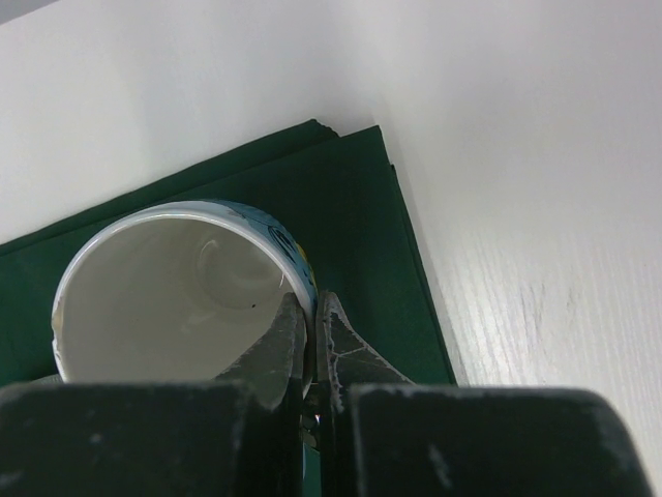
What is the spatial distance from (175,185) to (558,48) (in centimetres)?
21.3

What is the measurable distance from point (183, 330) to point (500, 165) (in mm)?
174

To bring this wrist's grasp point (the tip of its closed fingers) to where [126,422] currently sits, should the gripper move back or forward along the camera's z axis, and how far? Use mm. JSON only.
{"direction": "back", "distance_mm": 118}

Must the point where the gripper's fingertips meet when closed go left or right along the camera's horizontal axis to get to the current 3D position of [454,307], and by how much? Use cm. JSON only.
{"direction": "right", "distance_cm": 7.3}

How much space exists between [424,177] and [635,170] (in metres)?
0.102

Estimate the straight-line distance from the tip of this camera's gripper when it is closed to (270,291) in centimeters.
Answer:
6.9

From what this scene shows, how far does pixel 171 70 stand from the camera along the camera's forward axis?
0.249 meters

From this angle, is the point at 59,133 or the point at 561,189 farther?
the point at 59,133

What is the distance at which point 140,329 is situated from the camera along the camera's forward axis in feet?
0.551

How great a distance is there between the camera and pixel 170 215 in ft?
0.436

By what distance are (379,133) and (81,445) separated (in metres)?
0.218

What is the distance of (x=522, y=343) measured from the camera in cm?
24.1

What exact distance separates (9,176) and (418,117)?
0.250m

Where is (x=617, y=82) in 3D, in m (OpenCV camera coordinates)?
(0.139, -0.081, 0.220)

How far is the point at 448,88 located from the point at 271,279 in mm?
132

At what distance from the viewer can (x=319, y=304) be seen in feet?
0.426

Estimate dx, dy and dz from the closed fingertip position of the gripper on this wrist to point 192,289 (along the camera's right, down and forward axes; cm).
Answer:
(-5.7, 0.1, 5.4)

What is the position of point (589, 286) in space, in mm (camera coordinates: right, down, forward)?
(133, 19, 233)

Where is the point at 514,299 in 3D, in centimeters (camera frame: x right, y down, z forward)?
(9.7, 2.7, 23.9)

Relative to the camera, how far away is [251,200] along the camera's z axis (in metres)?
0.244

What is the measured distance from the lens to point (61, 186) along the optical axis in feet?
0.874

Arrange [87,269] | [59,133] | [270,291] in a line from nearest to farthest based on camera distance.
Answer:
[87,269], [270,291], [59,133]

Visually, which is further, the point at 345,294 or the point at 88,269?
the point at 345,294

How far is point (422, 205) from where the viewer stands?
0.239 m

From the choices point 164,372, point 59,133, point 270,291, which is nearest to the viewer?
point 164,372

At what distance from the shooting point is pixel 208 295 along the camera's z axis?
0.210 m

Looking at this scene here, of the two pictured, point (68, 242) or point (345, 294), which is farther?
point (68, 242)
